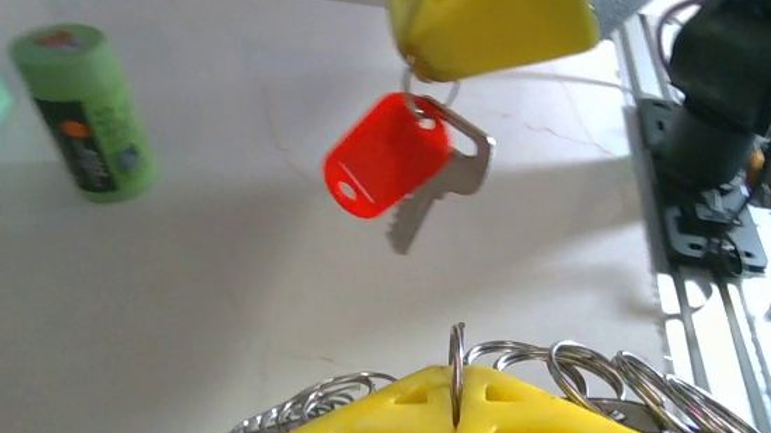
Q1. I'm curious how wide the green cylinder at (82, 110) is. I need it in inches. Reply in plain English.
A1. A gripper closing on the green cylinder at (82, 110) needs an opening of about 2.0 in.

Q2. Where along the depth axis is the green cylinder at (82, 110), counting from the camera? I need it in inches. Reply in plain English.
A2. From the lens, the green cylinder at (82, 110) is about 12.7 in away.

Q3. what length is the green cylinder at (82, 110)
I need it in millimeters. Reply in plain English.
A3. Judging from the image, the green cylinder at (82, 110) is about 116 mm long.

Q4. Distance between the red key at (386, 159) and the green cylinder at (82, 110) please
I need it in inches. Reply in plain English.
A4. The distance of the red key at (386, 159) from the green cylinder at (82, 110) is about 11.2 in.

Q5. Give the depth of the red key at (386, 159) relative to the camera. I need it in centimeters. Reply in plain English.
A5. Relative to the camera, the red key at (386, 159) sits at a depth of 12.8 cm.

